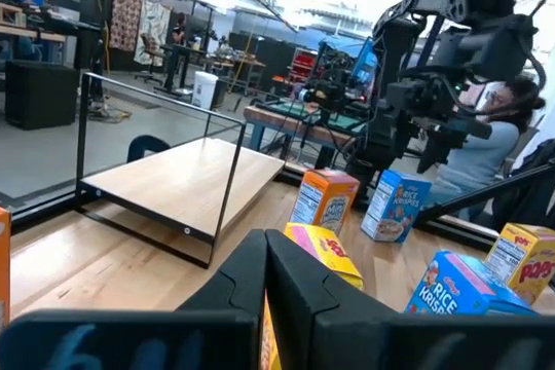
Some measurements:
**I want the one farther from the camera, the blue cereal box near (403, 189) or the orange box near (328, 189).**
blue cereal box

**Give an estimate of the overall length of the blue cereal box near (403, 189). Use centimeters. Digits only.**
12.5

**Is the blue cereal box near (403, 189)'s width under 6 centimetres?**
No.

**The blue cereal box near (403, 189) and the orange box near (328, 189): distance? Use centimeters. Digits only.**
19.7

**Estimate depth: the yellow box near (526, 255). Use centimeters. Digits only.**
41.1

